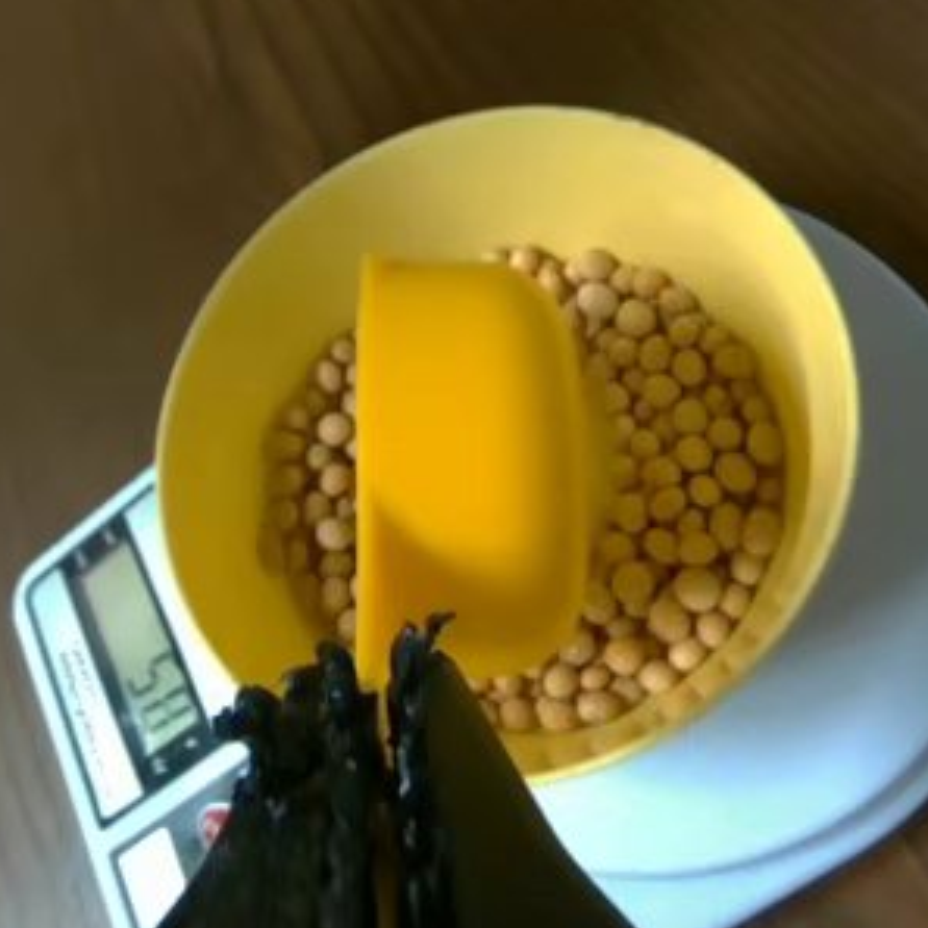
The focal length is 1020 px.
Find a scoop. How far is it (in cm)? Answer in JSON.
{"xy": [476, 473], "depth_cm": 12.8}
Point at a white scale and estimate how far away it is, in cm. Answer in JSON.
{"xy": [707, 826], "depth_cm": 17.4}
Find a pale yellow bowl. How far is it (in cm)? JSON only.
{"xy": [567, 182], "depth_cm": 19.4}
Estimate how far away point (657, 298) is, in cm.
19.8
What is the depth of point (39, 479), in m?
0.31
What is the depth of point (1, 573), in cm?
29.9
